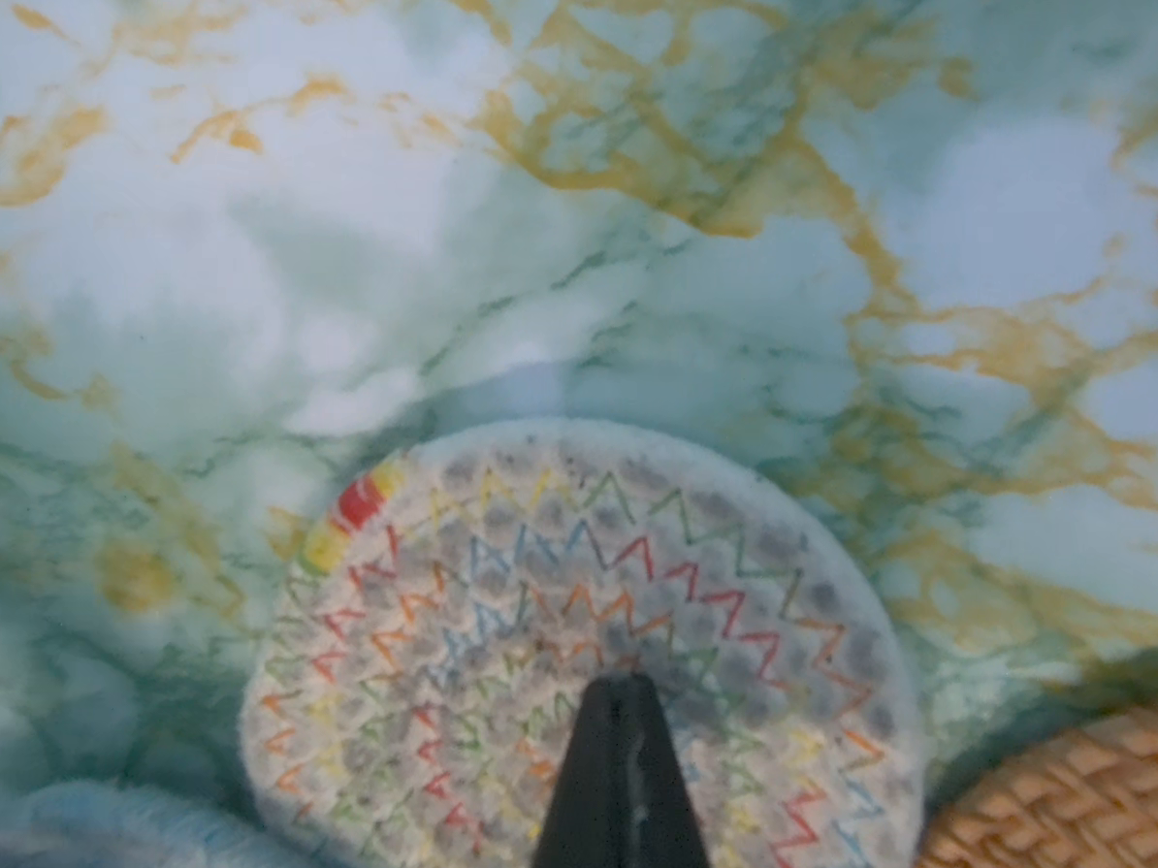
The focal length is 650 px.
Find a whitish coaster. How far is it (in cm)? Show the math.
Location: (485, 634)
Endpoints: (251, 680), (913, 680)
Size in the image = 913 - 251 = 662 px
True size: about 10.1 cm
Distance from the camera = focal length * true size / size in the image = 650 * 10.1 / 662 = 9.9 cm
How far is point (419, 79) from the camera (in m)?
0.088
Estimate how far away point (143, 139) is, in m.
0.095
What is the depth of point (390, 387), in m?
0.097
